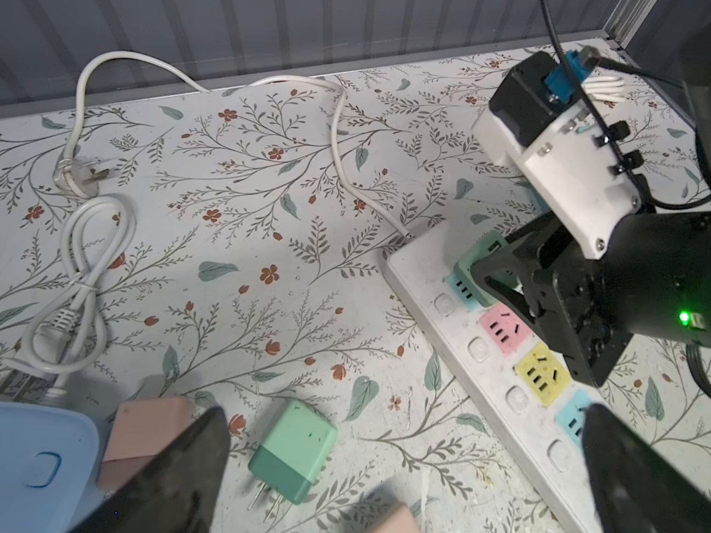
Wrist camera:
(1) Report the depth value at the plug at [289, 459]. [m]
Solution: 0.239 m
(2) What up/down adjustment of the end effector, in its own frame, centers it on the plug at [289, 459]? [m]
Solution: Down 0.151 m
(3) Tell me the sideways offset of the plug at [289, 459] relative to the end effector. [m]
Solution: Left 0.073 m
